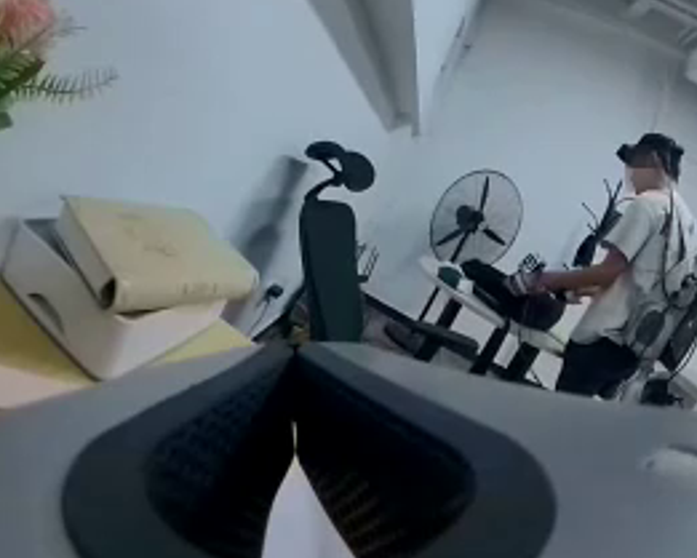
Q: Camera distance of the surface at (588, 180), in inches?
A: Its depth is about 127.1in.
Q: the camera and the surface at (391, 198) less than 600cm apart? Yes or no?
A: Yes.
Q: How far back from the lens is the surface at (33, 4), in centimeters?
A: The surface at (33, 4) sits about 15.4cm away.
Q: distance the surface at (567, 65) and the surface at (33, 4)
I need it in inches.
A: Around 157.5in.
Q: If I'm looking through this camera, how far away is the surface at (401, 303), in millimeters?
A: Looks like 3637mm.
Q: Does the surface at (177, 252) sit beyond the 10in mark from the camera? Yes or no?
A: Yes.
